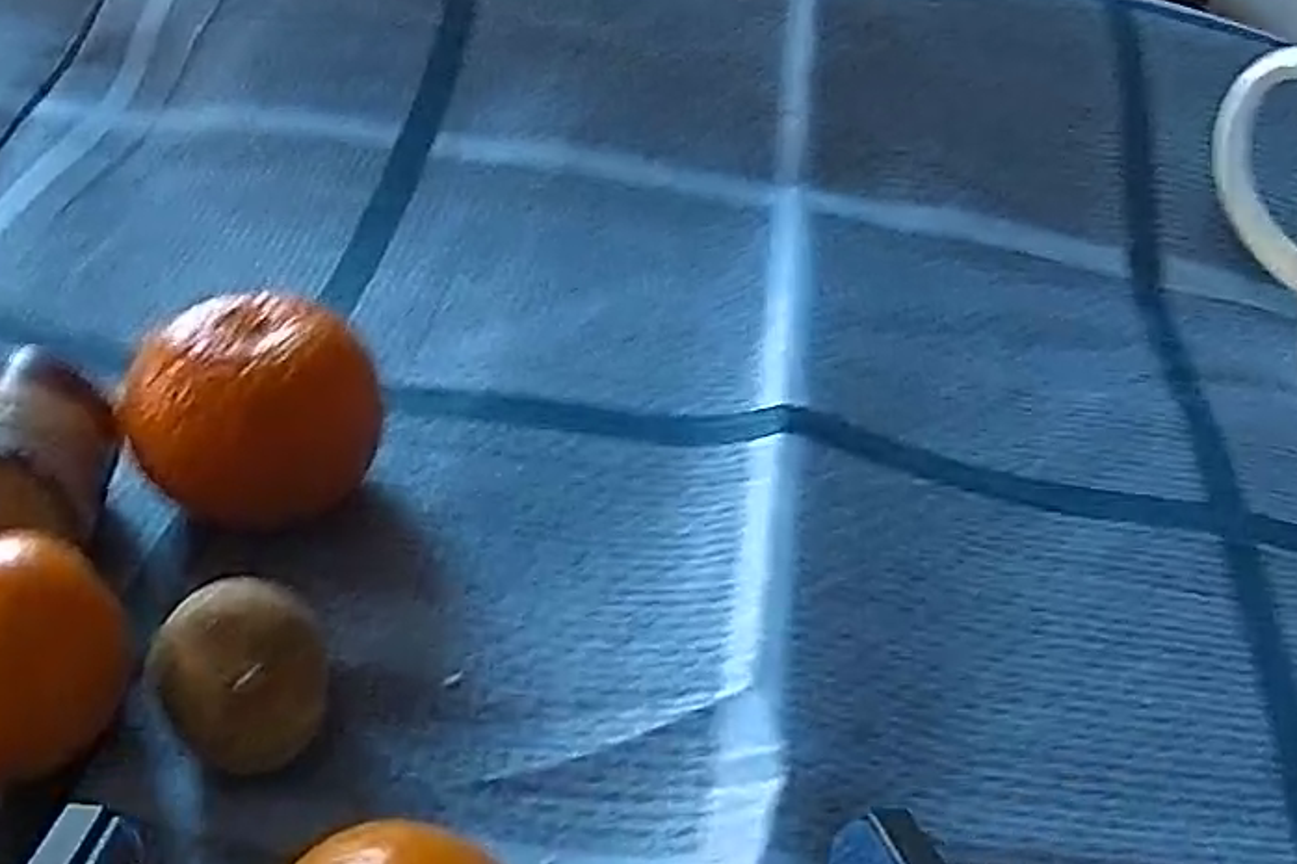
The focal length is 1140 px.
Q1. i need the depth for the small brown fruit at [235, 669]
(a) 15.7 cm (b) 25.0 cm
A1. a

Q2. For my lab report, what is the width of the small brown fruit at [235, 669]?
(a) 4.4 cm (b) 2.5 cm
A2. b

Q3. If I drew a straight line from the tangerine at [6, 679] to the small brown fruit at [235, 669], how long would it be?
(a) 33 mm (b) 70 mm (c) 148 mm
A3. a

